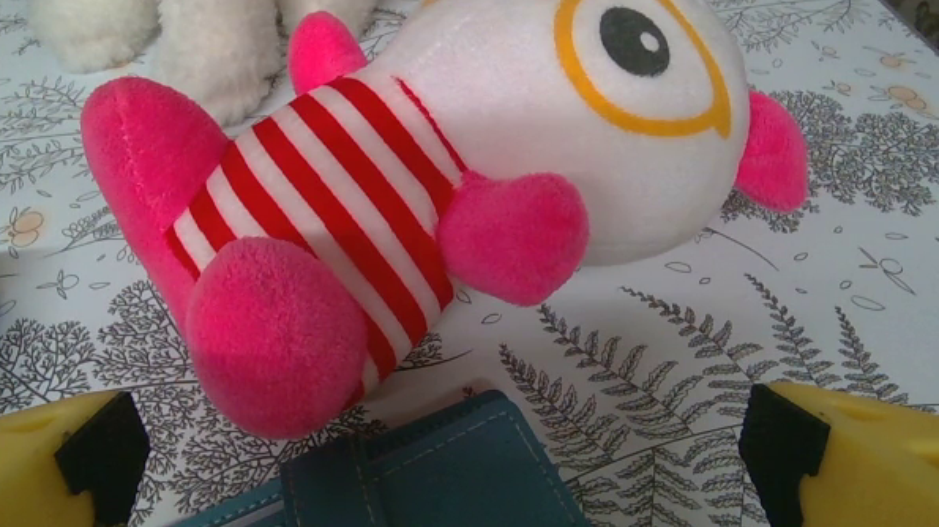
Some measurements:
**How far must I push the gripper forward so the fingertips line up with the pink striped doll near column 452, row 166 (centimeters)? Tell me briefly.**
It's 7.4 centimeters.

**Please tell me the depth of the teal stitched wallet near column 418, row 497 as seen from the camera. Measure in centimeters. Tell me briefly.**
Depth: 14.3 centimeters.

**How far sideways must you move the gripper to be aligned with the pink striped doll near column 452, row 166 (centimeters)? Tell me briefly.**
From here, 0.3 centimeters to the right.

